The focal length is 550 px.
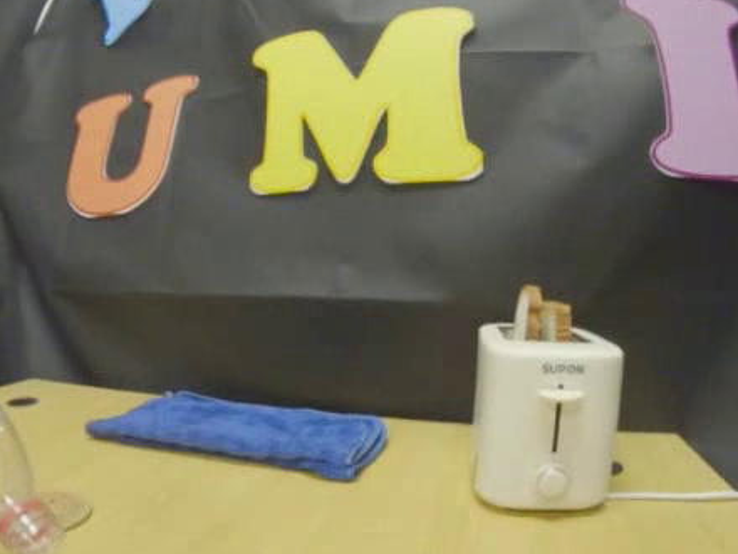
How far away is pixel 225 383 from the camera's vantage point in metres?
0.814

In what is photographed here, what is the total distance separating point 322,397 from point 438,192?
369 mm

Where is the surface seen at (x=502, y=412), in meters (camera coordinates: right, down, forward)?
(0.113, 0.126, 0.424)

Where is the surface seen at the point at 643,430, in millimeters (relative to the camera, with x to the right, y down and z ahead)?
(367, 216, 611)

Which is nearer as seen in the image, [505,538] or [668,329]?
[505,538]

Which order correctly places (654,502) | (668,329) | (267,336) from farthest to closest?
(267,336)
(668,329)
(654,502)

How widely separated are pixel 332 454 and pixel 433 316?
256 millimetres

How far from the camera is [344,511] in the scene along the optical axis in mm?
426

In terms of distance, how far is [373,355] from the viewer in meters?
0.726

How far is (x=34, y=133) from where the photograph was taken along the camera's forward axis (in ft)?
3.444

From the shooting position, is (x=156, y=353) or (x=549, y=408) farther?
(x=156, y=353)

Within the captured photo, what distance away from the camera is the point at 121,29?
3.409 ft

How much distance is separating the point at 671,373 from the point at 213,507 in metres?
0.557

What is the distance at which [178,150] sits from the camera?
2.950ft

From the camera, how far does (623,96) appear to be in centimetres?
56.6

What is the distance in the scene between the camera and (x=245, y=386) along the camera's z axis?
0.800 m

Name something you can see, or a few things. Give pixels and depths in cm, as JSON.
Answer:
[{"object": "folded blue cloth", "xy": [237, 432], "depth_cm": 58.1}, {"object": "white toaster", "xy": [547, 415], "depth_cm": 40.6}]

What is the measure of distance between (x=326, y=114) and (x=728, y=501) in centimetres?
76.9
